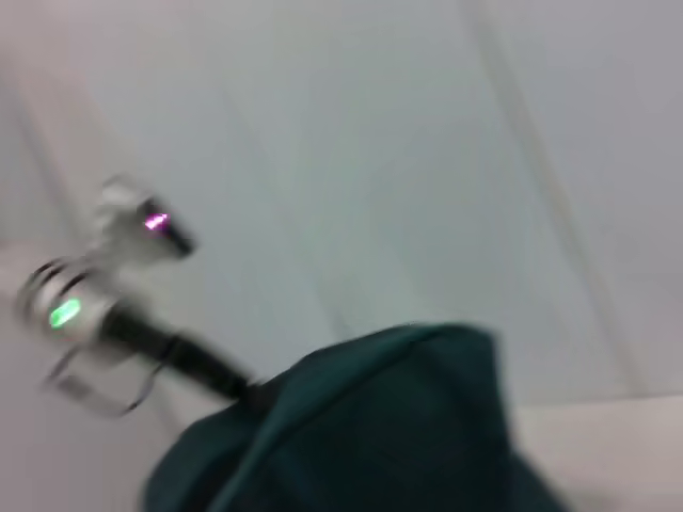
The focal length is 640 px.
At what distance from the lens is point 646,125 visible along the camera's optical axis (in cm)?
48.1

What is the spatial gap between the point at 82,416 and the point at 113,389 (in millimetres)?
86

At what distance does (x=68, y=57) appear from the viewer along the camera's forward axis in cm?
114.2

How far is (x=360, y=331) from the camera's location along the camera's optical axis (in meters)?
0.832

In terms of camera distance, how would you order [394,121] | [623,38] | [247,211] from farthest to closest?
1. [247,211]
2. [394,121]
3. [623,38]

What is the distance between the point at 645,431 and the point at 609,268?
13.3 centimetres

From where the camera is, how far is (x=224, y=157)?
90.7 centimetres

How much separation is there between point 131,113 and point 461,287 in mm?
656

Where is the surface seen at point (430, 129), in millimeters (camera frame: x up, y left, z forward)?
(125, -79, 625)

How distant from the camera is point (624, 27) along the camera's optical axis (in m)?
0.466

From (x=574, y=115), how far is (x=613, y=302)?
0.163 metres

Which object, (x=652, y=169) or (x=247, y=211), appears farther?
(x=247, y=211)

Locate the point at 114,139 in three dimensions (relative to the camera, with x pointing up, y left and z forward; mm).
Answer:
(207, 407, 1131)

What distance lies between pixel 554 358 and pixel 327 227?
1.042 ft

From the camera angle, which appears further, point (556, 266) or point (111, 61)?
point (111, 61)

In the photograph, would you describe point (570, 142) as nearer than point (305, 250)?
Yes

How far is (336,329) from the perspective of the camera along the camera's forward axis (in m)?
0.868

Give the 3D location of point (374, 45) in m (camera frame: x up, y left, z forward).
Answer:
(0.208, -0.025, 0.634)

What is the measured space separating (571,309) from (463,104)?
8.30 inches

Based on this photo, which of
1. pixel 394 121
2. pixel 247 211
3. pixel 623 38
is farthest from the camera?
pixel 247 211

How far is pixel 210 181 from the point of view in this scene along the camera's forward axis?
3.142ft

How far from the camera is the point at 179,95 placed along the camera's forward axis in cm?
93.1

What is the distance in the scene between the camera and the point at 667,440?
1.556 feet
